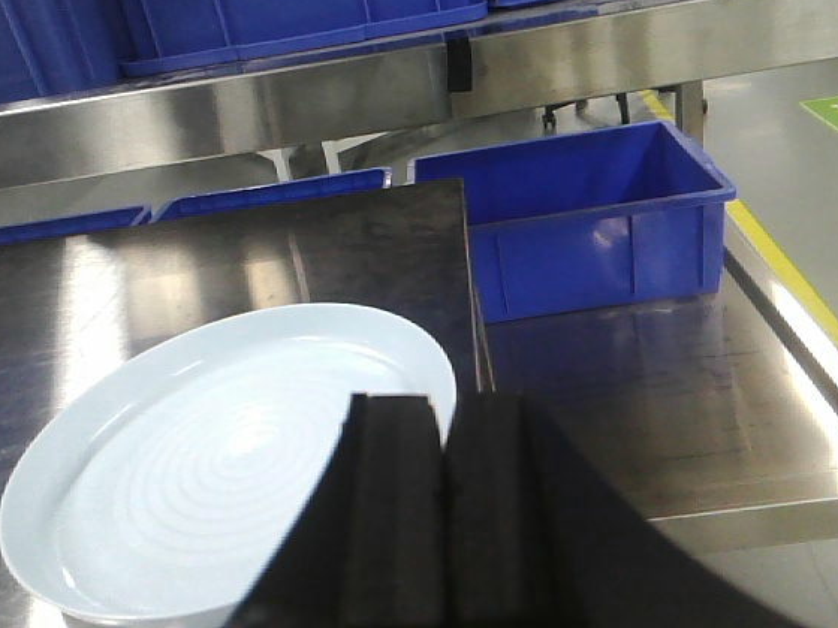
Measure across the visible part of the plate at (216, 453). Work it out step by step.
Real size ≈ 17.8 cm
Edge pixels: (42, 598), (388, 312)
Size in pixels = sqrt((388 - 42)^2 + (598 - 312)^2) = 449 px
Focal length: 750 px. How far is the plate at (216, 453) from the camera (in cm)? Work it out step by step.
Depth = focal length * real size / size in pixels = 750 * 17.8 / 449 = 29.7 cm
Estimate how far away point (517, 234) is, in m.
1.084
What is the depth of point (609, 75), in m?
0.542
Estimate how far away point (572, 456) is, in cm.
9.7
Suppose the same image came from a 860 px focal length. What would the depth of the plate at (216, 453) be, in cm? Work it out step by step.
Depth = focal length * real size / size in pixels = 860 * 17.8 / 449 = 34.1 cm
